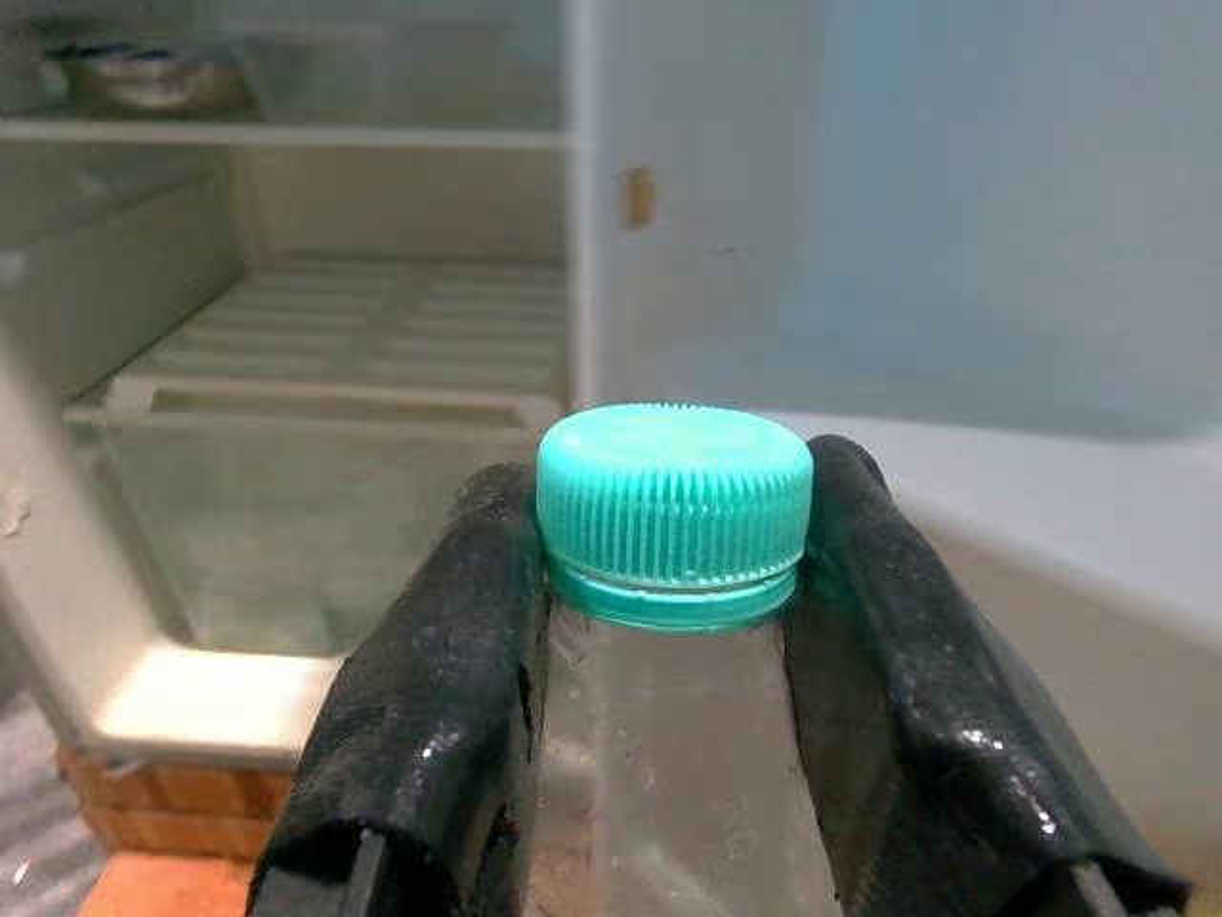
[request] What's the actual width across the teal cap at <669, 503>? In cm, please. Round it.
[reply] ~3 cm
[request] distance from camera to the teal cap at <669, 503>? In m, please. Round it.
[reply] ~0.07 m
